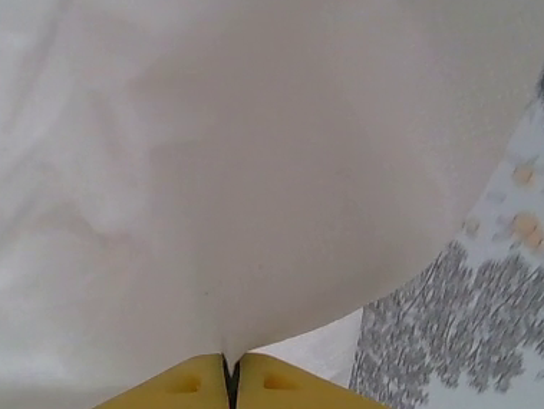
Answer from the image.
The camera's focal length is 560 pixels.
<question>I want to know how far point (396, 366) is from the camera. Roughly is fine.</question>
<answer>~26 cm</answer>
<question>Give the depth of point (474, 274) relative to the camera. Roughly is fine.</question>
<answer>~27 cm</answer>
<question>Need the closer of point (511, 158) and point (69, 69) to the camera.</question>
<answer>point (69, 69)</answer>
